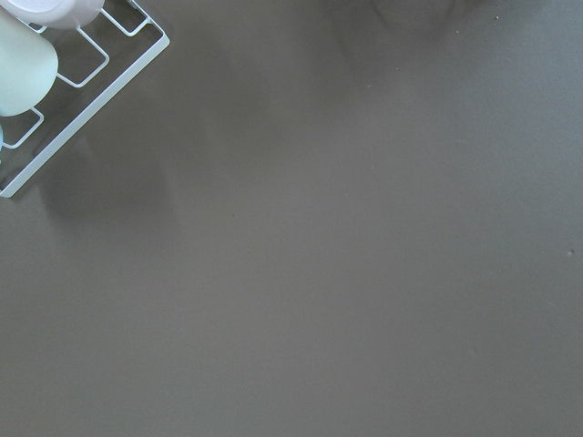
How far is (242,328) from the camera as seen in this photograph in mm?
390

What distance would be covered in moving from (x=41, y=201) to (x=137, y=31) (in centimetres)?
19.5

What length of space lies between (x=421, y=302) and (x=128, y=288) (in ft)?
0.891

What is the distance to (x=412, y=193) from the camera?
390 mm

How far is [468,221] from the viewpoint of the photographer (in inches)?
15.08

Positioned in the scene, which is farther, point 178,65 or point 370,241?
point 178,65

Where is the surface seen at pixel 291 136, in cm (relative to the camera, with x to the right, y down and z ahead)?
(0.0, -8.2, 40.7)

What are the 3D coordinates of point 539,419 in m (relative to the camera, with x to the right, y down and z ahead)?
(0.212, 0.170, 0.360)

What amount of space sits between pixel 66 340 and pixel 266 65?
1.076 feet

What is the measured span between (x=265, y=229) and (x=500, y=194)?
0.710 ft

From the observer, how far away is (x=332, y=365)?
37.9cm

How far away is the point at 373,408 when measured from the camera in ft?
1.221

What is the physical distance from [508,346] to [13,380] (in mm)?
457

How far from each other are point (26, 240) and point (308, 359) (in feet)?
0.973

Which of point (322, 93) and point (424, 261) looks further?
point (322, 93)

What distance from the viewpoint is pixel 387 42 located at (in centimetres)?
40.8

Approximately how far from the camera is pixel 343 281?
0.387 metres

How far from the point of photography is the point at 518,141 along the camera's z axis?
387 millimetres

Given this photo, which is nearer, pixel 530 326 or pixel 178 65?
pixel 530 326

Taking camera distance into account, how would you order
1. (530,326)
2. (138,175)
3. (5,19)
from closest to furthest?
(5,19), (530,326), (138,175)

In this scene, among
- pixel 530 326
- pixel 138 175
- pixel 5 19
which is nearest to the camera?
pixel 5 19

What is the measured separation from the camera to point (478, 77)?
397 mm

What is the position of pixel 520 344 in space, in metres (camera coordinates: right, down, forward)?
(0.200, 0.108, 0.369)
